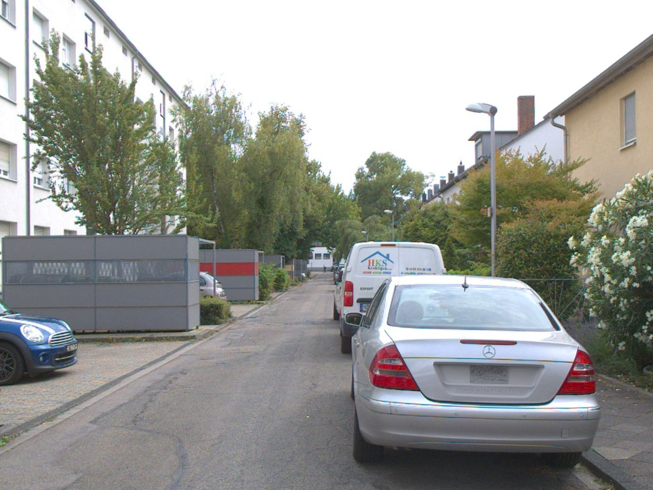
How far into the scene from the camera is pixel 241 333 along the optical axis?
19.3 metres

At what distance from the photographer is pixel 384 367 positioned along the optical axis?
5296mm

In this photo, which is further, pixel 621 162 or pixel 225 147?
pixel 225 147

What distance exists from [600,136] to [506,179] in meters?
4.34

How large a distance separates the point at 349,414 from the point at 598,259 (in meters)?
3.45

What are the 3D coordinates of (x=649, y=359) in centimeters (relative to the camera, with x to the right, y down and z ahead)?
(433, 146, 1028)

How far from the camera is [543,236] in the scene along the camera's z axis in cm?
1486

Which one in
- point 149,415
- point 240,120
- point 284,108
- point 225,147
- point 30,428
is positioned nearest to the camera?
point 30,428

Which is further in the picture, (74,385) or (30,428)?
(74,385)

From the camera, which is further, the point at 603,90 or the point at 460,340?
the point at 603,90

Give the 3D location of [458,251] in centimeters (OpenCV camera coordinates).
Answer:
(492, 26, 2872)

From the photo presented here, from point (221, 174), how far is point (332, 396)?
138ft

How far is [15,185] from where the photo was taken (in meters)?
29.1

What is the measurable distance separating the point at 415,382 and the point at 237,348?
10.4 meters

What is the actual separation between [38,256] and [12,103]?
40.6 feet

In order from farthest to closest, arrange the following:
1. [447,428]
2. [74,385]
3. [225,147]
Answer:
[225,147] > [74,385] > [447,428]

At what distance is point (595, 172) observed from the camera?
840 inches

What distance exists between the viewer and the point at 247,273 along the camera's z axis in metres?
34.9

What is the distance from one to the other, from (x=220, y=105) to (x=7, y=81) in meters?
20.8

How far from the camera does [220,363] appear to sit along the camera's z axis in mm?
12951

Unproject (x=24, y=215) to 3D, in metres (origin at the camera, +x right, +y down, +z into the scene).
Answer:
(-11.61, -1.07, 29.84)

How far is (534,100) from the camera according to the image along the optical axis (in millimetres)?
38639

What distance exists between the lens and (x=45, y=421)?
8.14 metres
